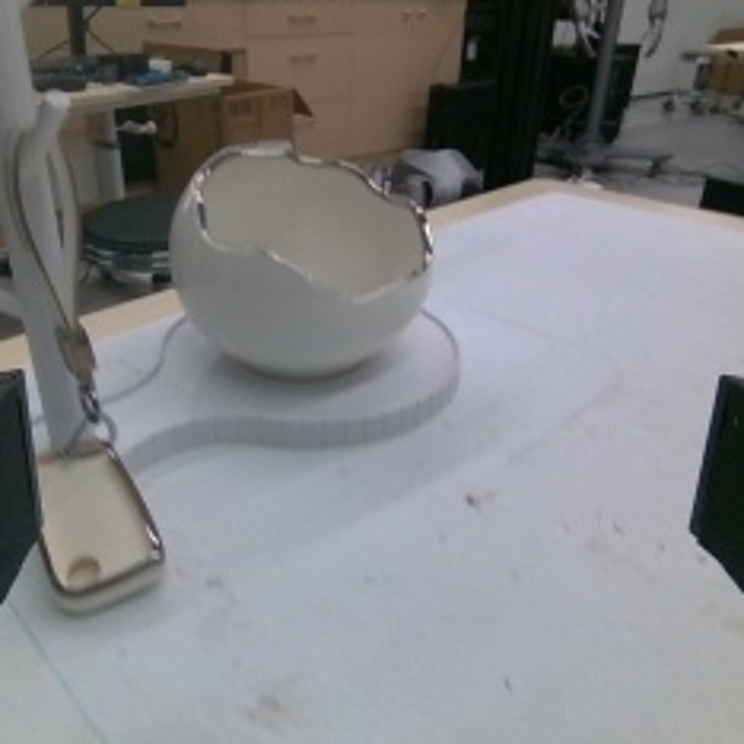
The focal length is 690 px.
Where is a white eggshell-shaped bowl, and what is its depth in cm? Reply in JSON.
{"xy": [300, 275], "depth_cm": 30.1}
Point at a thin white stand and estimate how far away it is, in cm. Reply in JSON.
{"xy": [14, 173], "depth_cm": 24.4}
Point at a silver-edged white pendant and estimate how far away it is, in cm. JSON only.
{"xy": [96, 532], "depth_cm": 26.9}
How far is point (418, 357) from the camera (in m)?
0.383
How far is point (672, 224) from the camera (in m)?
0.640
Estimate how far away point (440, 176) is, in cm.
245.6
